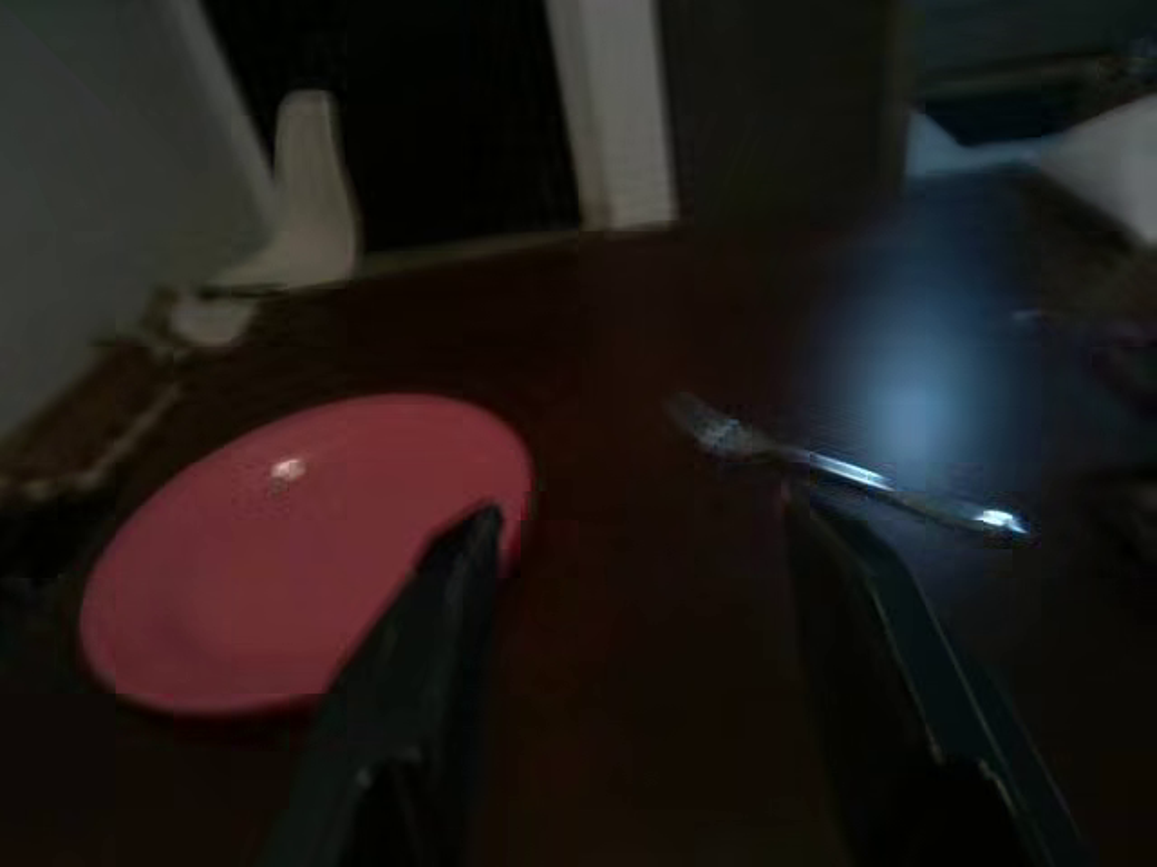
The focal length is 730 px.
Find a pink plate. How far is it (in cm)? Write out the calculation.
Position in the image: (235, 591)
Edge pixels: (105, 683), (492, 417)
Size in pixels = sqrt((492 - 105)**2 + (683 - 417)**2) = 470 px
Real size ~ 21.6 cm
Depth = focal length * real size / size in pixels = 730 * 21.6 / 470 = 33.5 cm
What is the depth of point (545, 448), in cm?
39.3
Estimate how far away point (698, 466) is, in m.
0.363
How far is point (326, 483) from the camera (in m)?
0.411
